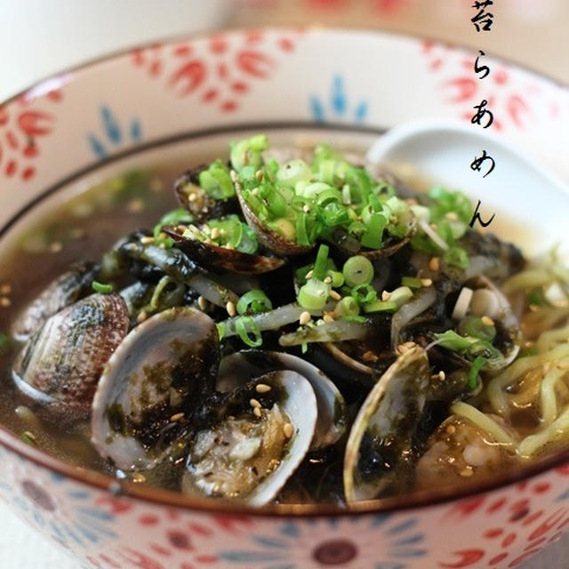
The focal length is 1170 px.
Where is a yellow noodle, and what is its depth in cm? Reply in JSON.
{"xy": [483, 422], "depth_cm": 28.7}
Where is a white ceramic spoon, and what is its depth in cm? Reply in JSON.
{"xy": [497, 191], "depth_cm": 36.9}
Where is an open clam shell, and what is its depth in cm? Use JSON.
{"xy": [153, 386], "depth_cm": 27.3}
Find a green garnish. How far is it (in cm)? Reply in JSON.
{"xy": [217, 180], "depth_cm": 30.7}
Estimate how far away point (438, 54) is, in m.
0.381
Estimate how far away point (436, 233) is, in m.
0.311
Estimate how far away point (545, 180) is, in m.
0.354
